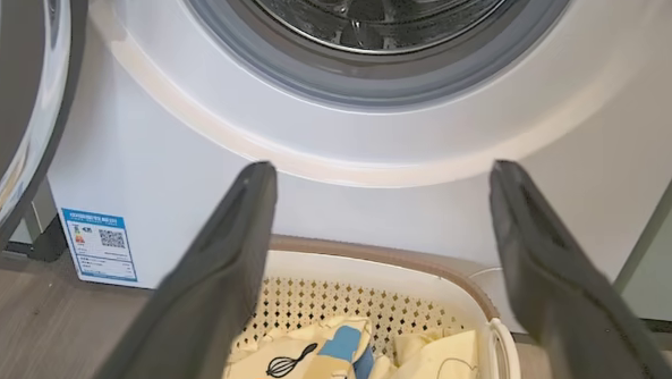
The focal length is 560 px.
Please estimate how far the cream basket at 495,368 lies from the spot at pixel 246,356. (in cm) 23.4 cm
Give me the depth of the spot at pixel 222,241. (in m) 0.089 m
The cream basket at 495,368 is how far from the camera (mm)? 509 mm
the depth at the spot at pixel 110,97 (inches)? 19.7 in
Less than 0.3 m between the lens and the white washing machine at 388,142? Nope
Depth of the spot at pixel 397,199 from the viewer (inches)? 21.5 in
